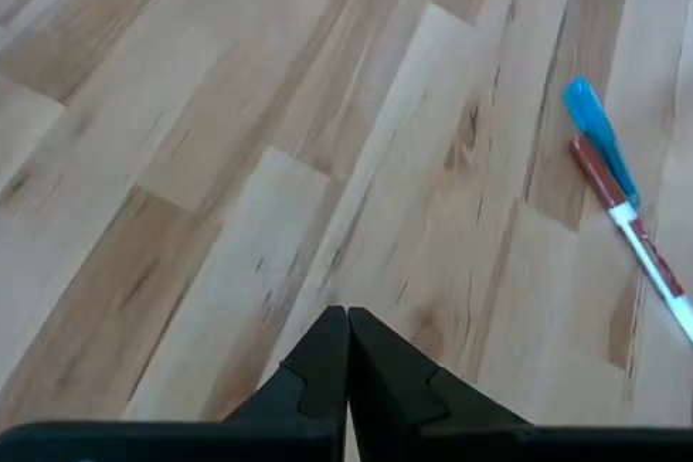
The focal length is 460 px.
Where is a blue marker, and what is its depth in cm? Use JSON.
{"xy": [583, 104], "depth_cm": 27.9}
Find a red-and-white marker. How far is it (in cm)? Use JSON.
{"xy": [588, 160], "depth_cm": 26.9}
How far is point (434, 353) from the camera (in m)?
0.217
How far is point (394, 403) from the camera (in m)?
0.068
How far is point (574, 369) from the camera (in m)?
0.234
